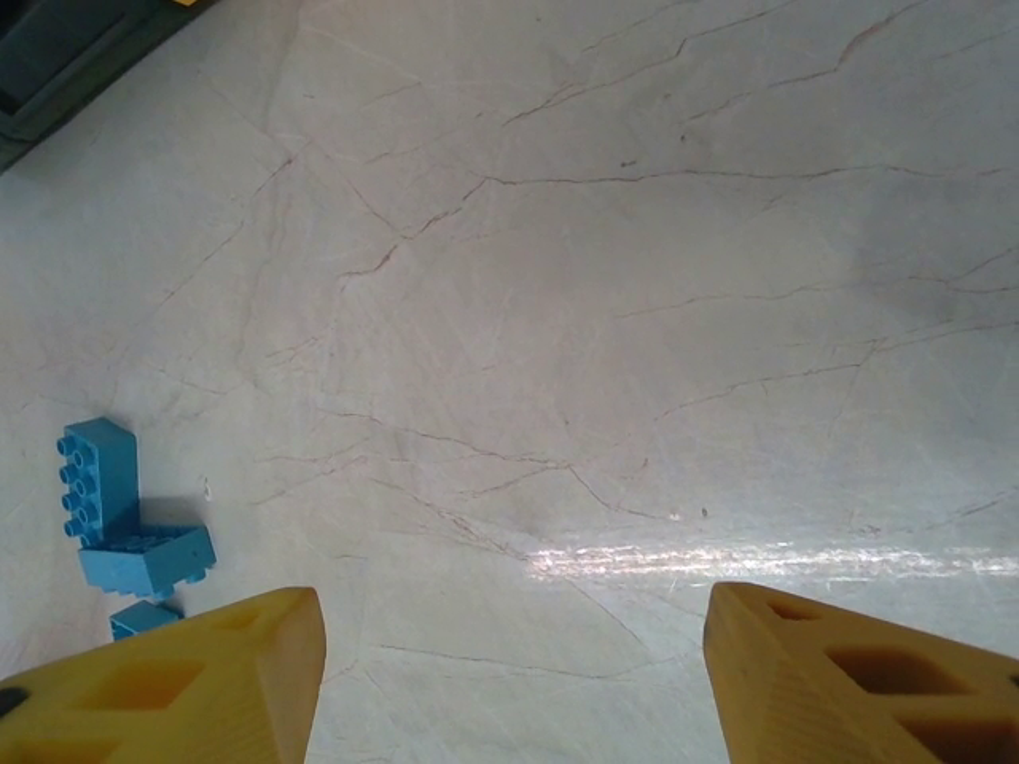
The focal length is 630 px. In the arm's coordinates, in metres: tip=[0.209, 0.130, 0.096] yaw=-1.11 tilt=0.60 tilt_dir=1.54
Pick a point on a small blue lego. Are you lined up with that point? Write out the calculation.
Small blue lego: at (139, 611)
Where the gripper would land, going straight down: (680, 460)
Offset right in the picture ≈ -0.275 m
Offset up in the picture ≈ -0.125 m
Picture right, in the arm's axes = (cos(yaw), sin(yaw)) = (cos(-1.11), sin(-1.11)) = (0.445, -0.896)
Picture up, in the arm's axes = (-sin(yaw), cos(yaw)) = (0.896, 0.445)
Move = offset right × picture right + offset up × picture up = -0.275 × (0.445, -0.896) + (-0.125) × (0.896, 0.445) = (-0.234, 0.191) m
New position = tip + move = (0.209, 0.130) + (-0.234, 0.191) = (-0.025, 0.321) m
Distance to move = √((-0.234)² + 0.191²) = 0.302 m
Lined up (within 0.02 m)? 0.302 ≥ 0.02, so no
